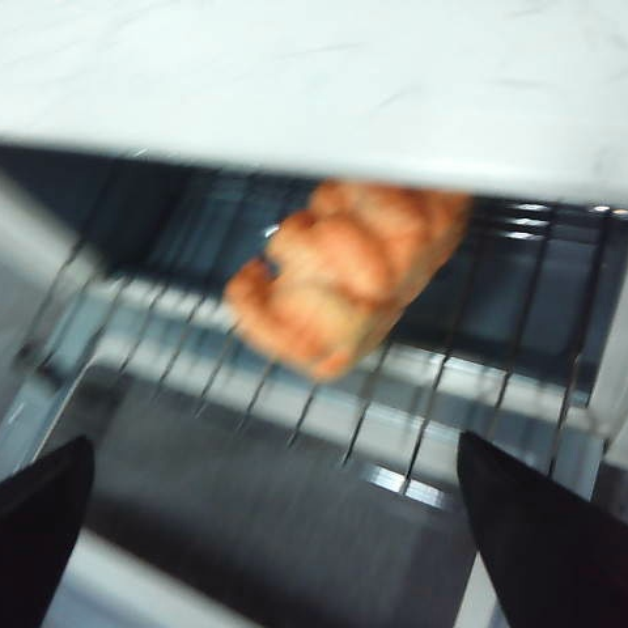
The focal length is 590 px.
the bread along-axis offset from the fingertips (centimeters): 9.6
the oven along-axis offset from the fingertips (centimeters): 14.4
sideways and up-down fingertip shift to the bread (centimeters; positive means right and up): (2.9, 1.6)
sideways offset of the oven from fingertips (centimeters; count right as positive): -0.5
the oven vert. offset from the gripper's centerline, wrist cam (centimeters; use signs: + is up): -12.6
